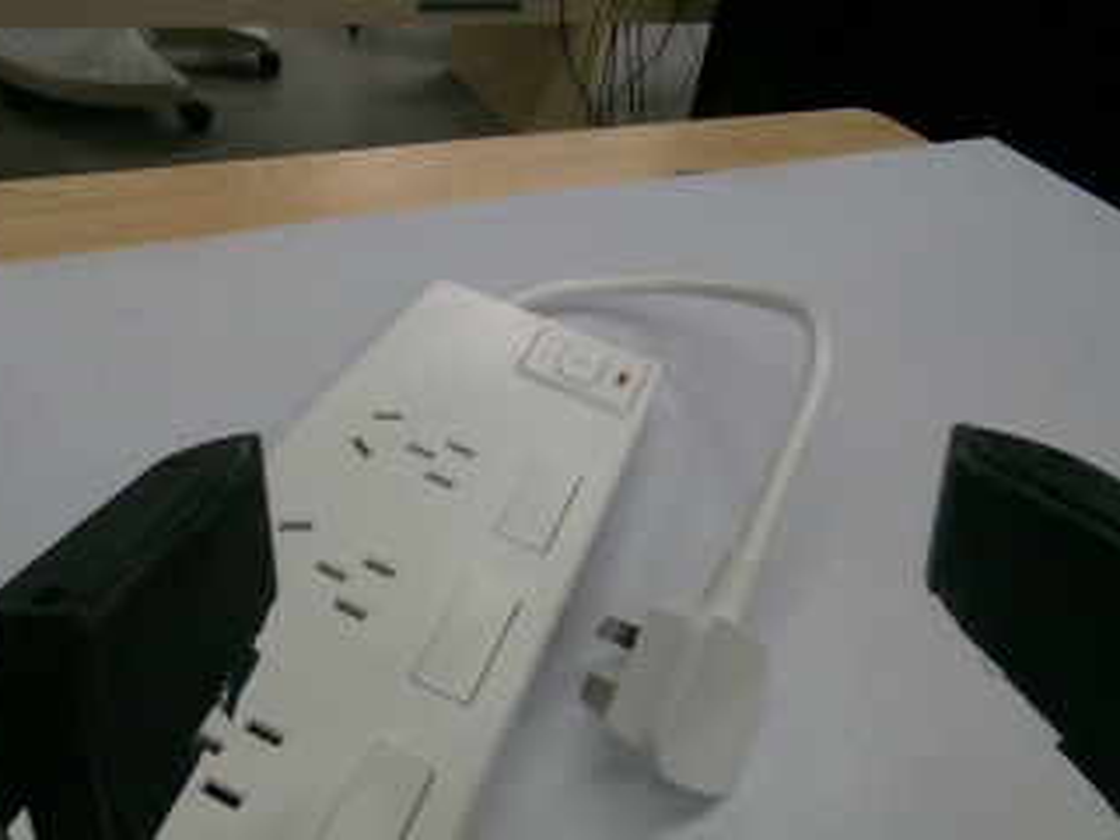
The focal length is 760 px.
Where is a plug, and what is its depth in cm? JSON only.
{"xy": [684, 705], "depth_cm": 15.7}
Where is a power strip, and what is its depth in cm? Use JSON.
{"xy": [446, 470], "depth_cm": 20.4}
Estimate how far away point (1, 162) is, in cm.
141.6
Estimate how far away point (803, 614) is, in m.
0.221
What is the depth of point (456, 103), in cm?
191.9
